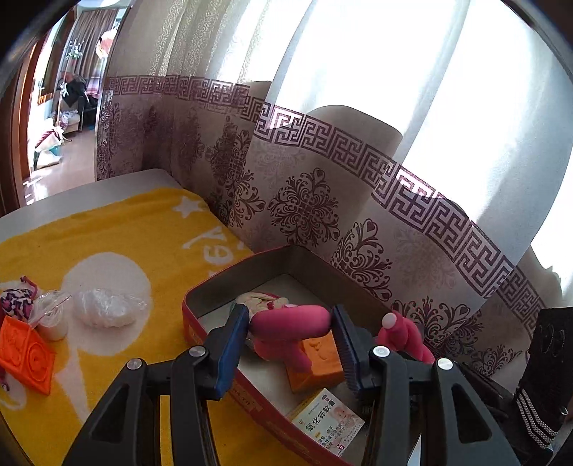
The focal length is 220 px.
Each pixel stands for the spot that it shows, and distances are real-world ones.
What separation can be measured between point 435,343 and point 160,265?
14.40 inches

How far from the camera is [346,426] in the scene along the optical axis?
0.13 meters

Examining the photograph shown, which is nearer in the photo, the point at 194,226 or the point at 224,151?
the point at 194,226

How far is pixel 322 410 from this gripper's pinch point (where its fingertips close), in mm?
93

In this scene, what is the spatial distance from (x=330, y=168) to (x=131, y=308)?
0.32 meters

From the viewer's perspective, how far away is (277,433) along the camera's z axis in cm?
13.8

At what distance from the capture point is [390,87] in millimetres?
201

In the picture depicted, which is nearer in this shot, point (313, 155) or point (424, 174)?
point (424, 174)

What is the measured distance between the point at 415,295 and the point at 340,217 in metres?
0.16

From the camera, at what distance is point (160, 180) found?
43.4 cm

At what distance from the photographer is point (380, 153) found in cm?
25.5

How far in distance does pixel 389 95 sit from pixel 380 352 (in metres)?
0.29

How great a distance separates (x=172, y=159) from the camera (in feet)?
1.38

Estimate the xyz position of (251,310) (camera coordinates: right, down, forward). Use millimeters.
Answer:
(-36, 54, 198)

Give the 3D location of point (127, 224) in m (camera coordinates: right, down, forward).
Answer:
(-0.267, -0.046, 0.287)

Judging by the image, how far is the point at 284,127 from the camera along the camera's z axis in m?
0.25

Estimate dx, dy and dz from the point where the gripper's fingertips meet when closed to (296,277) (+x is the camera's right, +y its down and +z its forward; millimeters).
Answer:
(9, 1, 186)

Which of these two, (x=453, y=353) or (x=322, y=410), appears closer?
(x=322, y=410)

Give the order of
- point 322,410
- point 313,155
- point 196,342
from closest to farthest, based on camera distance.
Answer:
point 322,410
point 196,342
point 313,155

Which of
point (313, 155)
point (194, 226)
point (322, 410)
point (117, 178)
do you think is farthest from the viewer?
point (117, 178)

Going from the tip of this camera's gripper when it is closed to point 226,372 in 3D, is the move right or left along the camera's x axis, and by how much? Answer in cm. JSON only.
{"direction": "left", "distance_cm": 2.3}

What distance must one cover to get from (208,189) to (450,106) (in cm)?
45.6

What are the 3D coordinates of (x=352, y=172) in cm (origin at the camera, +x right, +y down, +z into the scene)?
(8.9, -11.3, 28.9)

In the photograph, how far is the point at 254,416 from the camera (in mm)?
152

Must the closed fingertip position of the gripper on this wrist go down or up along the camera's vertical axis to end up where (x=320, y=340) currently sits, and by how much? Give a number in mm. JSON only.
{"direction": "down", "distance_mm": 45}

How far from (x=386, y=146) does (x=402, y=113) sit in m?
0.05

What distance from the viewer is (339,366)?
17.0 cm
